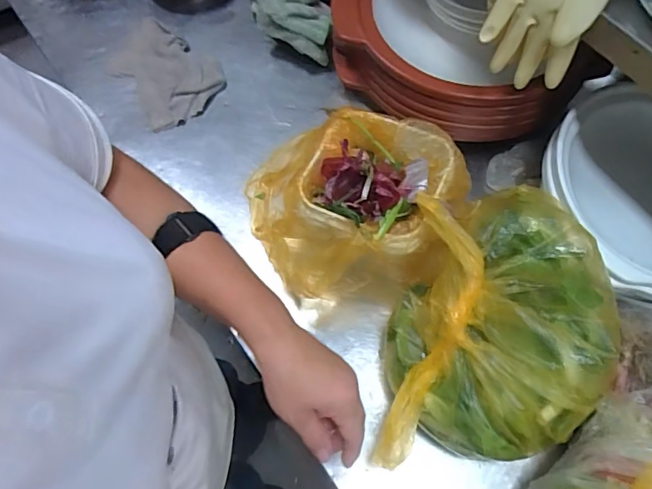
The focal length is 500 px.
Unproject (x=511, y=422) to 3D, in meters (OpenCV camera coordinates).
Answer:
(0.200, 0.192, 0.519)

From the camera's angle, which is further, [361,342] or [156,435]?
[361,342]

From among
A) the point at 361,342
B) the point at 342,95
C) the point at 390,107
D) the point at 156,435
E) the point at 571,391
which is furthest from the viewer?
the point at 342,95

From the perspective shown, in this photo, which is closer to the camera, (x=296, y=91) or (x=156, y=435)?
(x=156, y=435)

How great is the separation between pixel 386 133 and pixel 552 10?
0.826 feet

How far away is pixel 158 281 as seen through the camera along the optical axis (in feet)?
1.024

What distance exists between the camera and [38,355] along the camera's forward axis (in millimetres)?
238

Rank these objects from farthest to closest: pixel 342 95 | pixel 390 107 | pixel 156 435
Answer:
pixel 342 95
pixel 390 107
pixel 156 435

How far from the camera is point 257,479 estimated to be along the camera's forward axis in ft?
4.386

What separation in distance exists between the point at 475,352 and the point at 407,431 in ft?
0.366

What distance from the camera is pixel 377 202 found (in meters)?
0.629

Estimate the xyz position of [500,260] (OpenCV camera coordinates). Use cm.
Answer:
(19.7, 1.8, 54.4)

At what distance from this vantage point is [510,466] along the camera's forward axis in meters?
0.606

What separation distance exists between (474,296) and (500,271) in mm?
43

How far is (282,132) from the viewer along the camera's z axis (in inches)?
34.10

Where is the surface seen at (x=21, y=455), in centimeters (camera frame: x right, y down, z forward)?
(-12.3, 8.6, 21.5)

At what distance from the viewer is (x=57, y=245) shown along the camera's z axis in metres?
0.259

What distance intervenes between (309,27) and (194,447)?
0.724 metres

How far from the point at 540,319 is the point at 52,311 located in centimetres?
44.8

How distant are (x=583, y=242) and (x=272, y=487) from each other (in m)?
1.126

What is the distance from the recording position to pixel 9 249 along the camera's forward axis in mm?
237

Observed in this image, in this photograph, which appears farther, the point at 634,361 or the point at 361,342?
the point at 361,342

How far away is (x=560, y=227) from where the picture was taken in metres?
0.528
